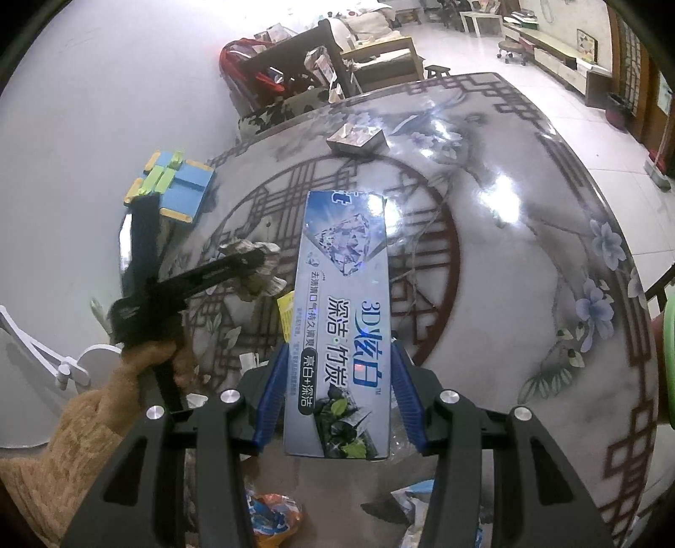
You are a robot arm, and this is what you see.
From the camera, how far is the long silver-blue toothpaste box seen at [342, 321]? Answer: 11.5cm.
Is it the point at [552, 346] or the table seen at [527, 253] that's farther from the camera? Answer: The table seen at [527, 253].
Roughly how far is the paper ball seen at [257, 278] from the long silver-blue toothpaste box seen at [342, 321] in the actual scene? Answer: 18.3cm.
The point at [244, 328] vs the paper ball seen at [257, 278]: is the first one farther from the camera? Reply YES or NO. Answer: YES.
Check whether the distance from the camera to the point at [261, 471] is below 14cm. Reply YES or NO. Answer: NO.
Pick the nearer of the point at [328, 199] and the point at [252, 296]. Answer: The point at [328, 199].
Say whether the point at [365, 473] is located less than 9cm from the camera that shot this. Reply YES or NO. Answer: NO.
the depth at the point at [319, 465]? Answer: 21.0cm.
